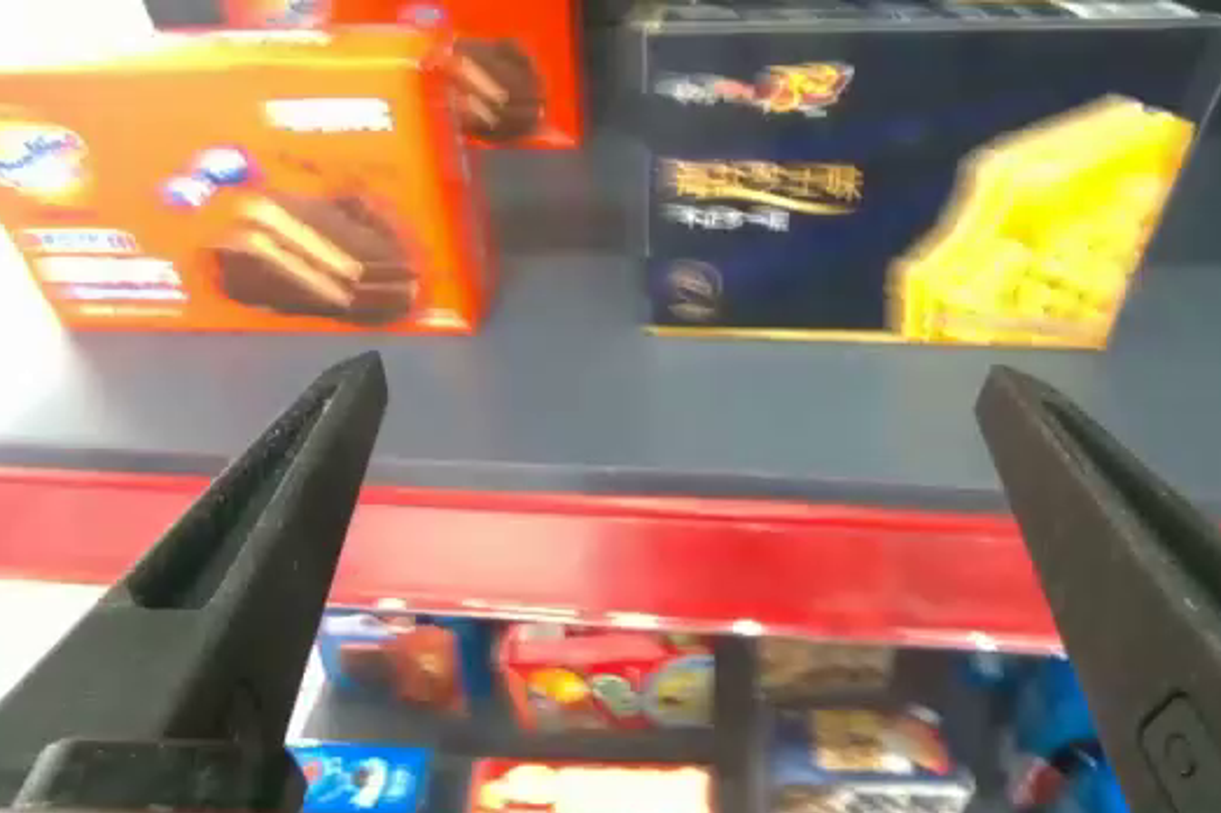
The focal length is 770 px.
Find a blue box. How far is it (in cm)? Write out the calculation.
Pixel: (937, 174)
Edge pixels: (652, 175), (1180, 175)
Apparent span = 1180 - 652 = 528 px
Physical span ≈ 15.8 cm
Distance from the camera = focal length · physical span / apparent span = 770 · 15.8 / 528 = 23.0 cm
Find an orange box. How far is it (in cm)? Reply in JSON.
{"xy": [225, 190], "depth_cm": 26.0}
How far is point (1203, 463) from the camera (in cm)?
23.0
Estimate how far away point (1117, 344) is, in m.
0.276
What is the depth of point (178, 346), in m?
0.299
